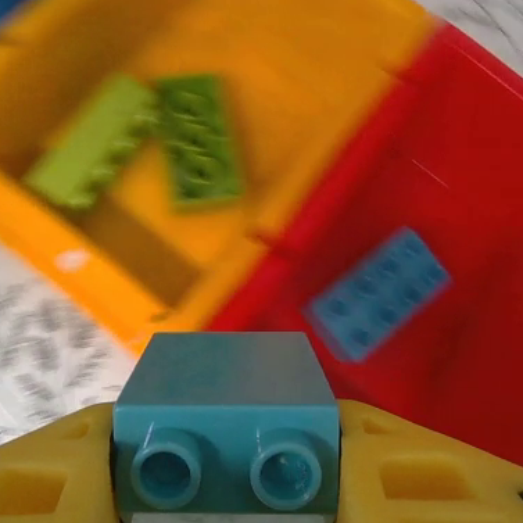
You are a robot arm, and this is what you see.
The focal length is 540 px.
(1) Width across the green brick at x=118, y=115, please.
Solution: Close to 2.7 cm.
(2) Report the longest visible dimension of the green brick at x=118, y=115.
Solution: Around 6.7 cm long.
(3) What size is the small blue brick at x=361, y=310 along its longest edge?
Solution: Maybe 6.5 cm.
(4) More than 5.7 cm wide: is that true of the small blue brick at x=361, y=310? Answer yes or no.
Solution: No.
